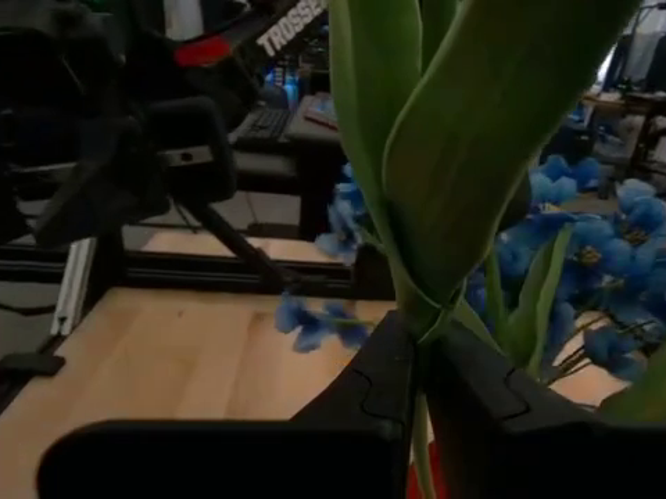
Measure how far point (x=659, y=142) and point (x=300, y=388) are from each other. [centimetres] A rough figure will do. 494 cm
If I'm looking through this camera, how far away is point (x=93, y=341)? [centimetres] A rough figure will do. 53 cm
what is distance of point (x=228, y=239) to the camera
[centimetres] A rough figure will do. 60 cm
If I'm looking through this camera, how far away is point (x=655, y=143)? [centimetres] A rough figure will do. 406 cm
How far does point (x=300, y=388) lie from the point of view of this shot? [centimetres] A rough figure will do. 48 cm
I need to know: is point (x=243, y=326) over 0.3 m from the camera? yes
